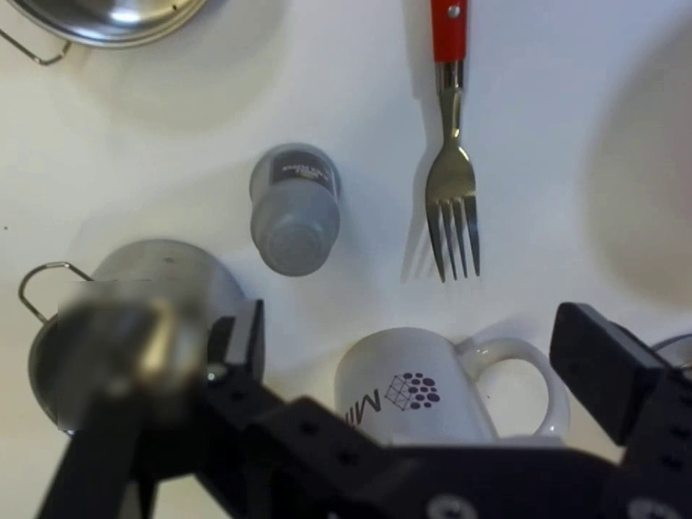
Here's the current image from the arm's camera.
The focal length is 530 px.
<question>How far away does the white mug at pixel column 415, row 389 sit from the point where this was shot, in cm?</question>
<answer>Approx. 23.4 centimetres.</answer>
<question>How far away does the salt shaker at pixel column 295, row 205 sit from the point where this was shot, in cm?</question>
<answer>Approx. 19.5 centimetres.</answer>
<question>How far away does the fork at pixel column 452, row 173 sit from the point where this was shot, in cm?</question>
<answer>Approx. 25.2 centimetres.</answer>
<question>How far away does the spot at pixel column 360, row 287 sit from the point where this was shot, in cm?</question>
<answer>Approx. 28.1 centimetres.</answer>
<question>How far away does the spot at pixel column 318, row 261 sit from the point where this was shot, in cm?</question>
<answer>Approx. 19.8 centimetres.</answer>
<question>How far away does the spot at pixel column 417, row 314 sit from the point where this was shot, in cm?</question>
<answer>Approx. 29.0 centimetres.</answer>
